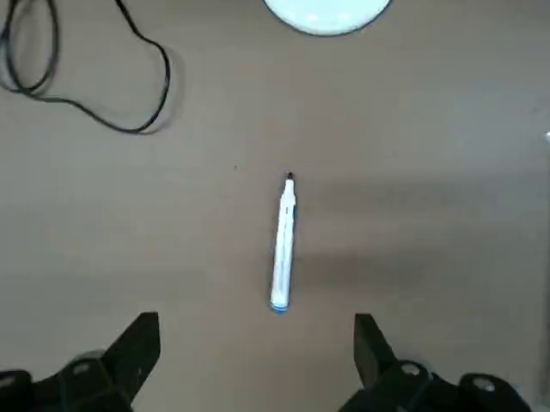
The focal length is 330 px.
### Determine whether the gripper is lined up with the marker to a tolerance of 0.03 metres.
yes

